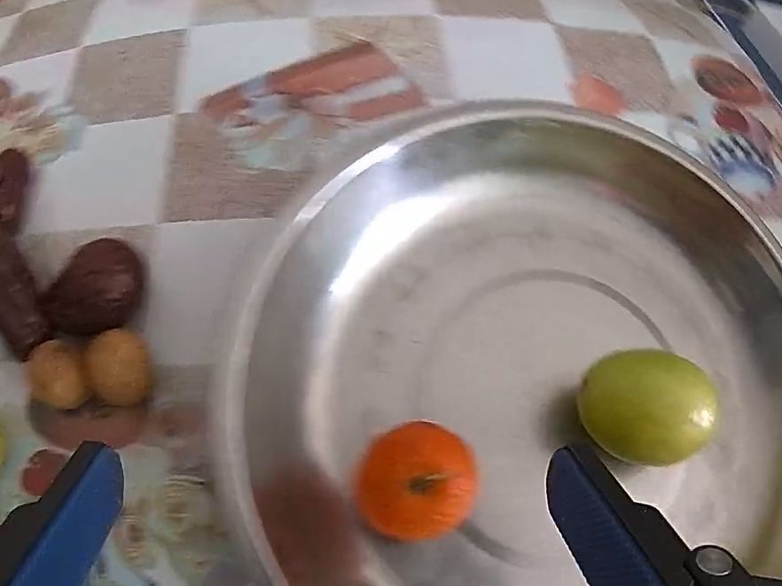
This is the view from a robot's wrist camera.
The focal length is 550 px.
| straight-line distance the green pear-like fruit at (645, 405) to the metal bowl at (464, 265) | 0.087 m. |
